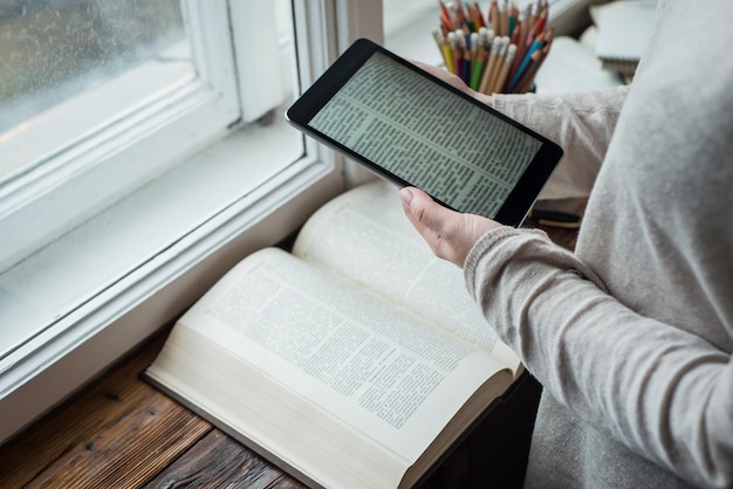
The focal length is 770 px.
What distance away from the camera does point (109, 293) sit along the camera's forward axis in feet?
2.68

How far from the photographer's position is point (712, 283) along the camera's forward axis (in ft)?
1.64

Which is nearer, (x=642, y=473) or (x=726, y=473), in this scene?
(x=726, y=473)

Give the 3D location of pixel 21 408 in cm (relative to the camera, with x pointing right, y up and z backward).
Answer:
(-34, -16, -75)

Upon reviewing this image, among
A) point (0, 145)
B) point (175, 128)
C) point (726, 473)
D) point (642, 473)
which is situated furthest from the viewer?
point (175, 128)

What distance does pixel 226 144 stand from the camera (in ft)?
3.39

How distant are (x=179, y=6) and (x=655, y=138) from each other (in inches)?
24.0

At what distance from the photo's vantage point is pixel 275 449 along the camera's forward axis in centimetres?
74

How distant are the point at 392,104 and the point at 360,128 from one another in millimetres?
45

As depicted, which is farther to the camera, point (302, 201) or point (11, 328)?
point (302, 201)

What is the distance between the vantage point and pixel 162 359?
833 millimetres

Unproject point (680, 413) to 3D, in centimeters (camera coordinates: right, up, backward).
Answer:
(20, -11, -49)

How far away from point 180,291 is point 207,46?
1.02 ft

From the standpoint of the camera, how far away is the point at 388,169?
2.35 feet

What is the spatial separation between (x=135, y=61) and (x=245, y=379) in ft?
1.26

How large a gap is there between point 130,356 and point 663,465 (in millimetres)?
574

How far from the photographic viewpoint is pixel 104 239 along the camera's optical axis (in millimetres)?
896

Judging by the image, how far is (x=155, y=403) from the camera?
2.65 ft

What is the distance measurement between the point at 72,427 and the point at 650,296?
1.89 feet

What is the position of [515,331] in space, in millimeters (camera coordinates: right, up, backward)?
(115, -67, -590)

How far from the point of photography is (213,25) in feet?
3.06

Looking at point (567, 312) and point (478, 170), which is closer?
point (567, 312)

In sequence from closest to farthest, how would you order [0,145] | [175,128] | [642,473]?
[642,473], [0,145], [175,128]
